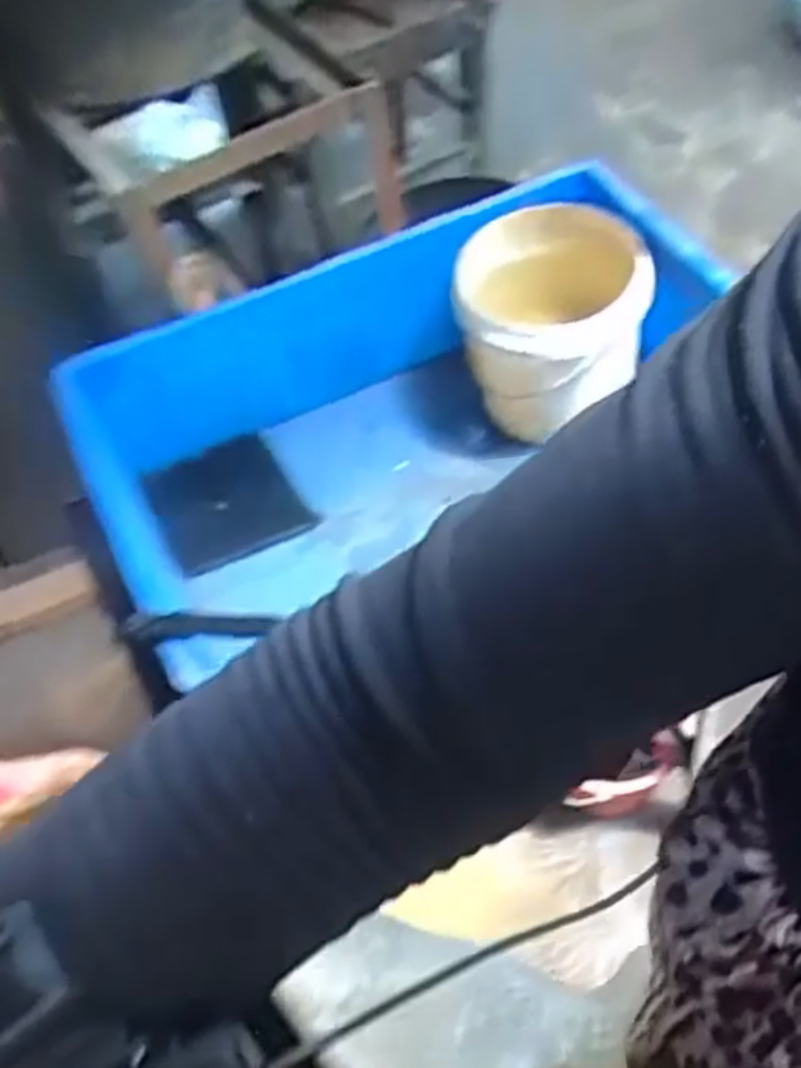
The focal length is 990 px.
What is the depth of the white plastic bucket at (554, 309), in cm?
88.7
